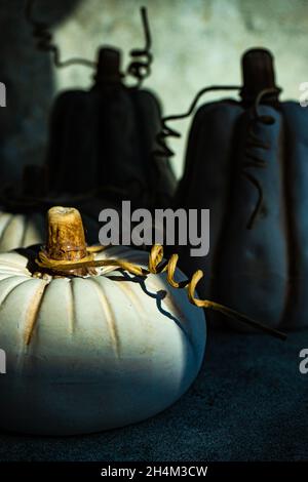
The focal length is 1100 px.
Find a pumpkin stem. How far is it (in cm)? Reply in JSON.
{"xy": [66, 235], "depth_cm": 67.5}
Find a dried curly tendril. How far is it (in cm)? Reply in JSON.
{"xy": [151, 269], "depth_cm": 65.9}
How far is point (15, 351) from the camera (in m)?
0.632
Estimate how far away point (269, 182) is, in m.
0.779
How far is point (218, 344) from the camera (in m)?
0.775
